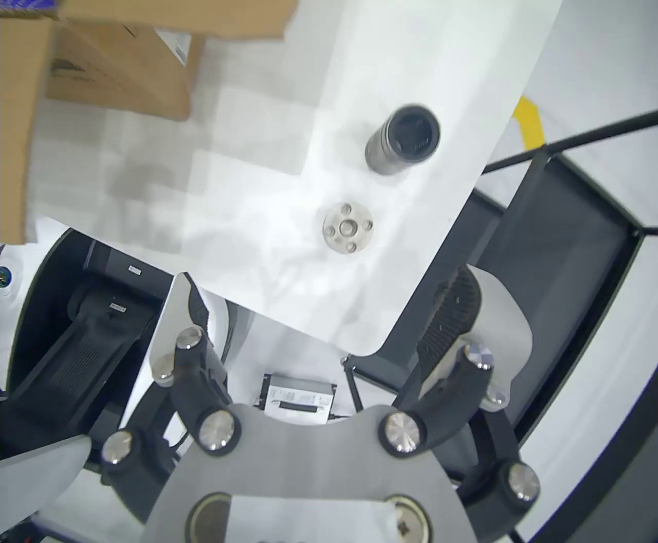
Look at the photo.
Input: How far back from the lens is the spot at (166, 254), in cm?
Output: approx. 28.8cm
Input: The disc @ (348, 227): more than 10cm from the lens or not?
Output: yes
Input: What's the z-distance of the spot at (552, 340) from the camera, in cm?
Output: approx. 56.8cm
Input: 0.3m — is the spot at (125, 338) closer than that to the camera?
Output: no
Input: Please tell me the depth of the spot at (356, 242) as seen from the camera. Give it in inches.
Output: approx. 10.9in
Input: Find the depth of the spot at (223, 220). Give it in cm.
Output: approx. 28.3cm
